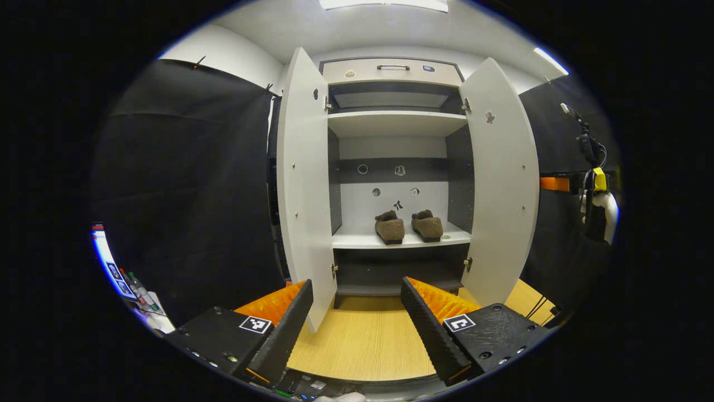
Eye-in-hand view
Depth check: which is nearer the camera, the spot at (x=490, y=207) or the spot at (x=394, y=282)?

spot at (x=490, y=207)

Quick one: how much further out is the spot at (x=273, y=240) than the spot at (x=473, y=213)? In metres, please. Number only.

0.727

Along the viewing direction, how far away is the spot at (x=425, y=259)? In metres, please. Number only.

0.718

